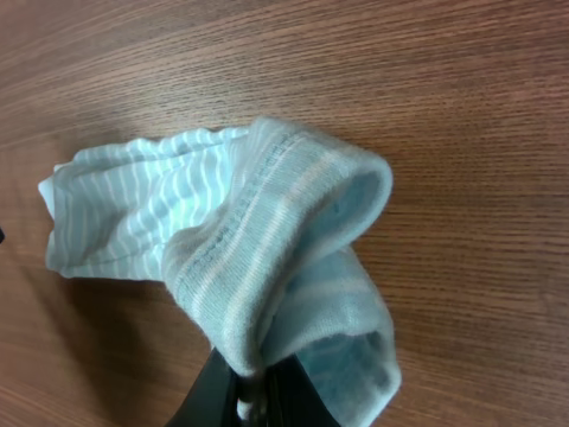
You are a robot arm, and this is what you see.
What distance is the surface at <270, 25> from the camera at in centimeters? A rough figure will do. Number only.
19
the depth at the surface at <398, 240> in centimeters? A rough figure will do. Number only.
18
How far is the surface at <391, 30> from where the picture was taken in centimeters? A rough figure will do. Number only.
17
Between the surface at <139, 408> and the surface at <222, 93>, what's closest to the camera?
surface at <222, 93>
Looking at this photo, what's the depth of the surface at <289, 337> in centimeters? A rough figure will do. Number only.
8
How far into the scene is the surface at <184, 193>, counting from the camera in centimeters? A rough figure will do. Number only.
21
